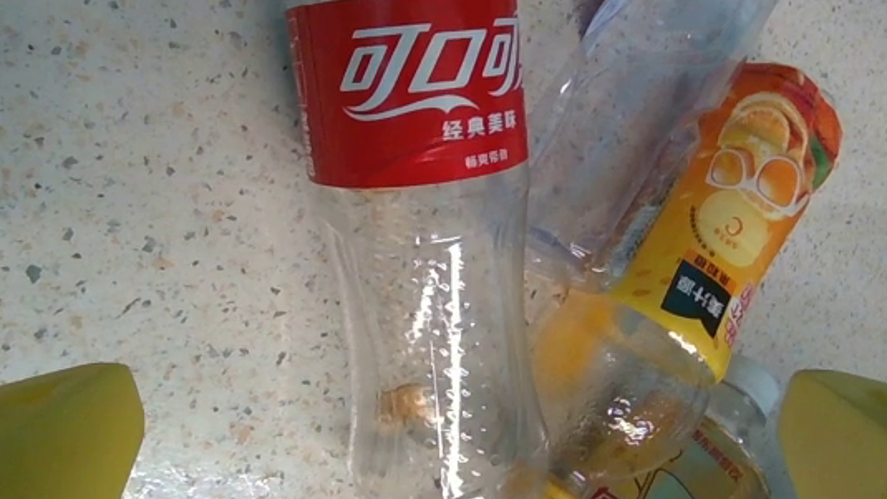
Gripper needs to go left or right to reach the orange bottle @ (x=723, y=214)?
Right.
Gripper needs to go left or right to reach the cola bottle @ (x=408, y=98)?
Left.
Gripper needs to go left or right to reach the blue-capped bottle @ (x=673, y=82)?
Right.
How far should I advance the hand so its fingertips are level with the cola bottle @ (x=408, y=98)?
Approx. 7.3 centimetres.
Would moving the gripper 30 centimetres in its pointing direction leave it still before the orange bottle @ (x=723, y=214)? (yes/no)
No.
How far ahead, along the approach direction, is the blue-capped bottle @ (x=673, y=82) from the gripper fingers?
Approx. 17.3 centimetres.
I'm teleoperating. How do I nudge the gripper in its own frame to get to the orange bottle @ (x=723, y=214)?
9.7 centimetres to the right; 5.2 centimetres down; 13.7 centimetres forward.
